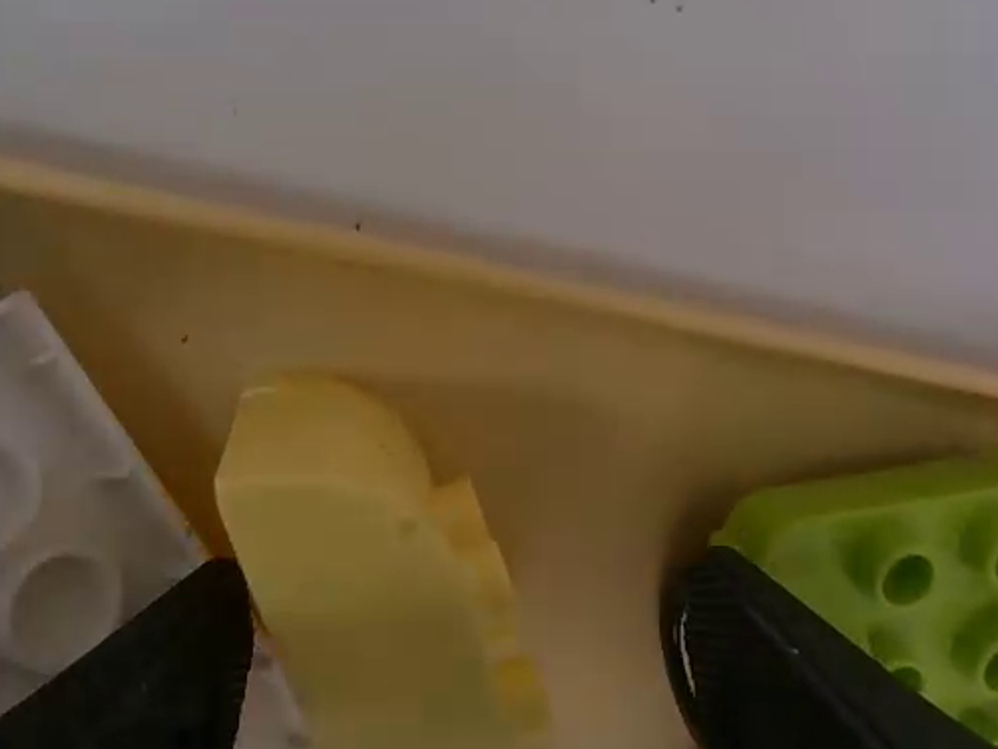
I'm aiming for the white block @ (24, 516): left or right from here? Left, no doubt.
What is the lateral distance, with direction, from the gripper tips to the curved yellow block @ (375, 608)? It comes to 1.0 cm to the left.
In the gripper's frame, what's the up/down move from the current aim to the white block @ (24, 516)? 1.3 cm up.
